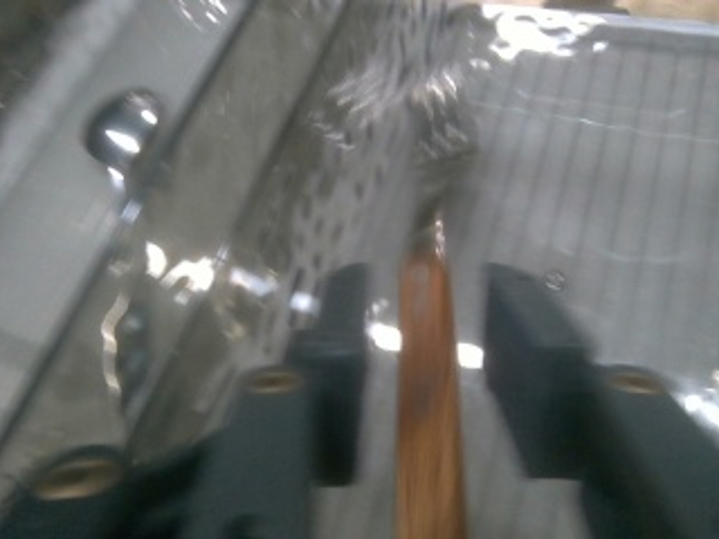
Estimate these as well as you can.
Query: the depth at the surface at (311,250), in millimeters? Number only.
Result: 188
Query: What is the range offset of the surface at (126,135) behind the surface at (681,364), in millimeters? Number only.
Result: 85
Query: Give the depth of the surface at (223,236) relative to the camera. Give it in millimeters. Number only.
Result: 158
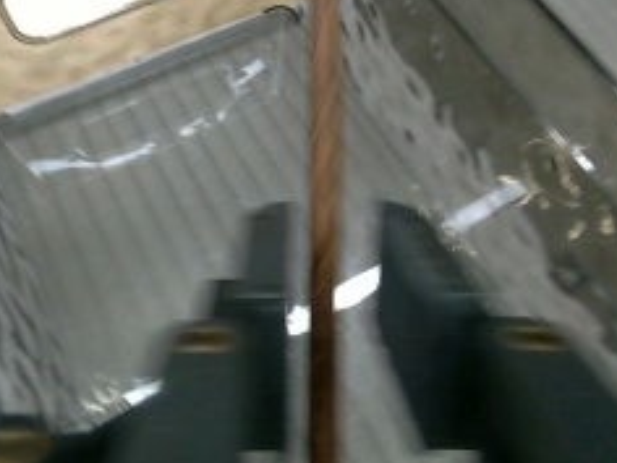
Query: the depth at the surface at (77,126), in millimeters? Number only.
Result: 233
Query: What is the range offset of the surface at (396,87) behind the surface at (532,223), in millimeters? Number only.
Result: 37
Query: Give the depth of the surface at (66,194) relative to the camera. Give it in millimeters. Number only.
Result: 220
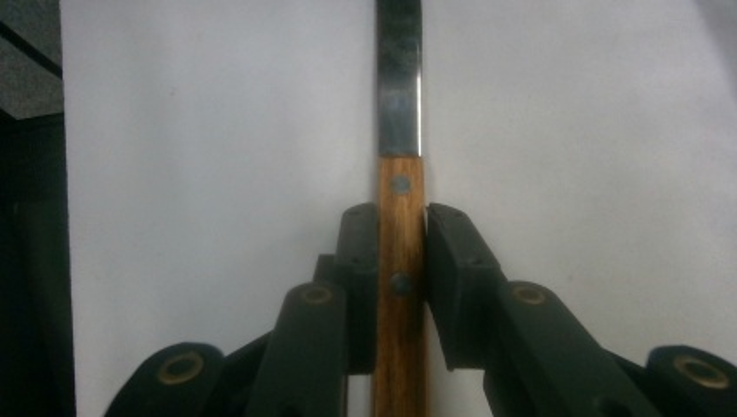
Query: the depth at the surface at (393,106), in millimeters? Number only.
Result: 108
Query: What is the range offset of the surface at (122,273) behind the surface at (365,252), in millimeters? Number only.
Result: 37
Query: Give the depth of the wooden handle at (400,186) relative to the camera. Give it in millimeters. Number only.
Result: 91
